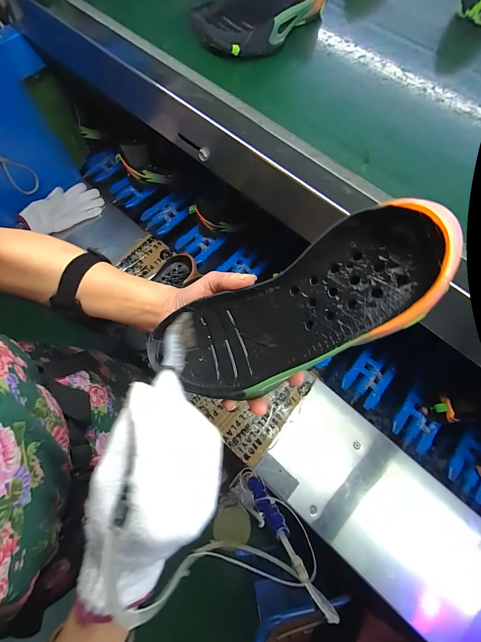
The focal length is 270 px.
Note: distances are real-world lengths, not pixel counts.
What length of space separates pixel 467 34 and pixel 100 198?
32.20 inches

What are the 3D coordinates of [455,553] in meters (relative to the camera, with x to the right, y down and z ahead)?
(0.937, 1.016, 1.200)

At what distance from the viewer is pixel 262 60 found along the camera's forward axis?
386 mm

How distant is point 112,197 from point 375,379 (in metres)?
0.875

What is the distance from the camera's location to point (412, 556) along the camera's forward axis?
1.230 meters

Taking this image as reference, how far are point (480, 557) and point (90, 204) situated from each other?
1.992 metres

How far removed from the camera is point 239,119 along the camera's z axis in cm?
34.3

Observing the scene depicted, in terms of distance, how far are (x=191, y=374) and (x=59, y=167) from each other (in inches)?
30.90

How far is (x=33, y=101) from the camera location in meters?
0.612

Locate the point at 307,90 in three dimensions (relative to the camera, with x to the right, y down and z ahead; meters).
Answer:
(0.090, -0.309, 0.370)

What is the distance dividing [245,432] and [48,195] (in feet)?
2.581

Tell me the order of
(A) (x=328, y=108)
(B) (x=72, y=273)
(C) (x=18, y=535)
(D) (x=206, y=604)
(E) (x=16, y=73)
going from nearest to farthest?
(C) (x=18, y=535)
(B) (x=72, y=273)
(A) (x=328, y=108)
(E) (x=16, y=73)
(D) (x=206, y=604)

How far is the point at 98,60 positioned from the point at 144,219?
0.402 m

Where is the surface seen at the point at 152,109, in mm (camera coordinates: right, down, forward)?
(-131, -315, 409)

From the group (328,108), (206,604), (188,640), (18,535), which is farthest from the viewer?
(206,604)

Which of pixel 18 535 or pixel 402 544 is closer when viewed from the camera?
pixel 18 535

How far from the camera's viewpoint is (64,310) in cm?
31.3

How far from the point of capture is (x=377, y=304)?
185 millimetres

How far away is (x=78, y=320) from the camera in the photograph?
34.3cm

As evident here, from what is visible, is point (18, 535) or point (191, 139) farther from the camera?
point (191, 139)

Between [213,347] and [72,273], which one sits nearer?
[213,347]

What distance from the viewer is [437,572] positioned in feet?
3.773

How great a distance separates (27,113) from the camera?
0.628 metres
